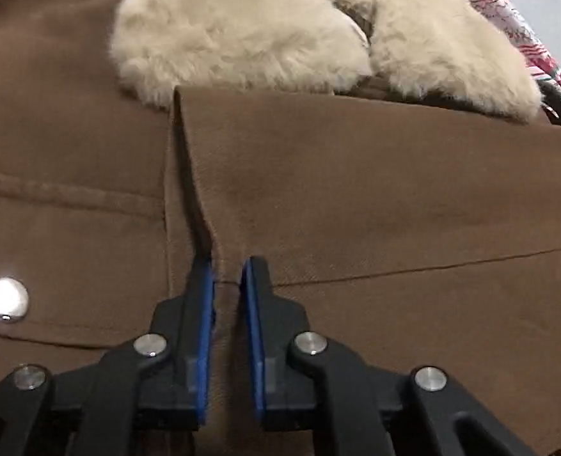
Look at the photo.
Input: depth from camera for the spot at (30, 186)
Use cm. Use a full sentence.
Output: The distance between the lens and the spot at (30, 186) is 11.1 cm.
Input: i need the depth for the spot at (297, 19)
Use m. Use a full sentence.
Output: Seen from the camera, the spot at (297, 19) lies at a depth of 0.146 m.
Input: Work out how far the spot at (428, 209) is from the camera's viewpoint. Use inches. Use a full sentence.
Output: The spot at (428, 209) appears at a camera distance of 6.1 in.
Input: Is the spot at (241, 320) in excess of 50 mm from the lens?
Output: Yes
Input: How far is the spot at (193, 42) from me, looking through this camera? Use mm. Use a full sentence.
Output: The spot at (193, 42) lies at roughly 134 mm from the camera.
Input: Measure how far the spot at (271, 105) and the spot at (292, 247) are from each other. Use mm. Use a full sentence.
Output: The spot at (271, 105) and the spot at (292, 247) sit about 52 mm from each other.
